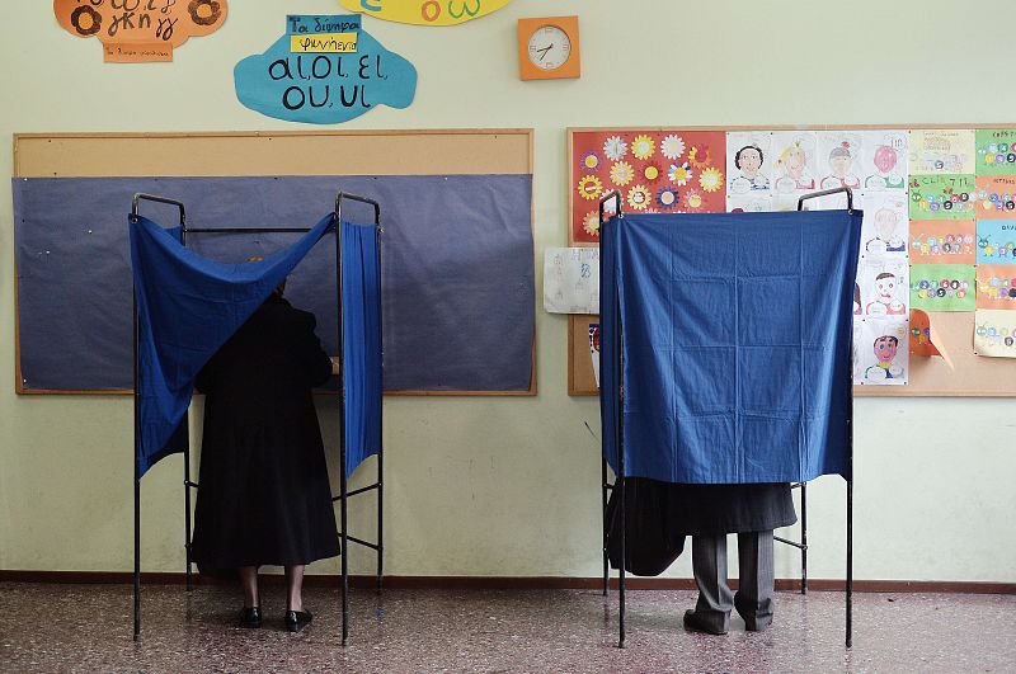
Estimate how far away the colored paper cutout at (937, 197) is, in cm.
380.1
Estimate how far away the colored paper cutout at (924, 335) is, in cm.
373.0
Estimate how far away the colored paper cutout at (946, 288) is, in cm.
380.5
